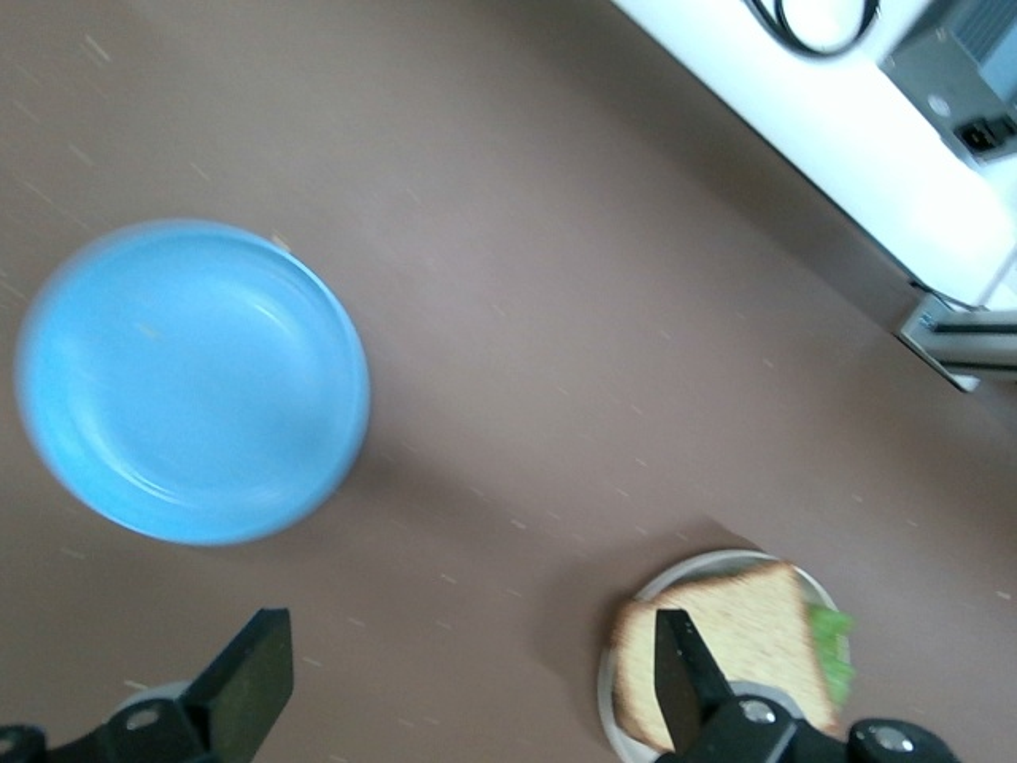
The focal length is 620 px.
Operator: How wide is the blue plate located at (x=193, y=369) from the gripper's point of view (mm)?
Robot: 222 millimeters
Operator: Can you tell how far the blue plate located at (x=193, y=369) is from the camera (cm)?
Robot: 39.8 centimeters
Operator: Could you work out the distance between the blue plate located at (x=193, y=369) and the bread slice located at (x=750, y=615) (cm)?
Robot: 41.8 centimeters
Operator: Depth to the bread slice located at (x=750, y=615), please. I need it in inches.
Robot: 17.2 inches
